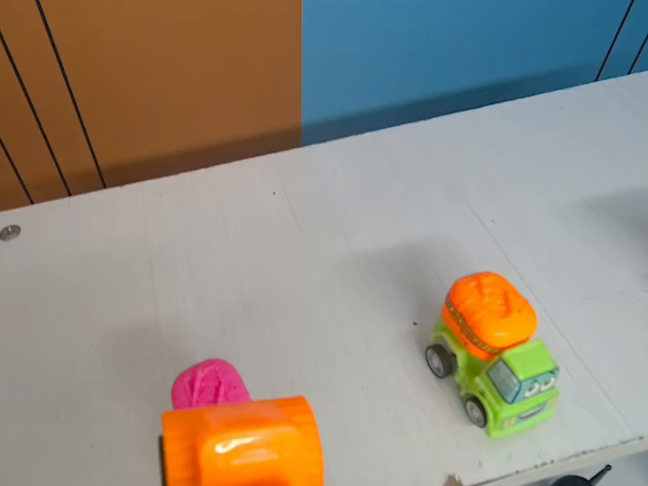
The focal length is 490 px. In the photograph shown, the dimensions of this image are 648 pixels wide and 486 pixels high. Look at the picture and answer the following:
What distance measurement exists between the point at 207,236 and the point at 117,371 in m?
0.083

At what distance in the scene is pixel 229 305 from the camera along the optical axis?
0.739ft

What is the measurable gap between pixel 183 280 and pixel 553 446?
0.548 feet

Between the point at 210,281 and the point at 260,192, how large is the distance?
0.213ft

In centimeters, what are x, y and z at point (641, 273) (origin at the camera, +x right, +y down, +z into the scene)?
(14.0, 1.5, 24.6)

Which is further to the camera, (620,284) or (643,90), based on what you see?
(643,90)

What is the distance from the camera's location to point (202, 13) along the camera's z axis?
15.74 inches

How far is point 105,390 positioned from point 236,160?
0.336 metres

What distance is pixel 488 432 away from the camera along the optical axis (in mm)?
183

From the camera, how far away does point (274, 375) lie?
202 mm

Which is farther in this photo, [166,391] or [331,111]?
[331,111]

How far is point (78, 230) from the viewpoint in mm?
254

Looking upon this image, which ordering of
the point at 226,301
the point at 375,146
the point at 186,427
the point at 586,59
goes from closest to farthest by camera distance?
the point at 186,427, the point at 226,301, the point at 375,146, the point at 586,59

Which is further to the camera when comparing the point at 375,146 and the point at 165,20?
the point at 165,20

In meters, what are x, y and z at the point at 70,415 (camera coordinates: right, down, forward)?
(-0.105, 0.066, 0.185)

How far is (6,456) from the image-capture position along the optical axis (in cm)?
17.2

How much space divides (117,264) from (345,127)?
328 millimetres

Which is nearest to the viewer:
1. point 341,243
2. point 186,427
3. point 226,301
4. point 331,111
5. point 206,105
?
point 186,427

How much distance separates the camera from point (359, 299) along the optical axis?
231mm

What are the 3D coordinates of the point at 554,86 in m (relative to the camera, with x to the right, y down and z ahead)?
(0.233, -0.149, 0.574)

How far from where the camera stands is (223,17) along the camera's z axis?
16.06 inches

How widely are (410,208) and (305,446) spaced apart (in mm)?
200

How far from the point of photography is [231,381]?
6.33 inches
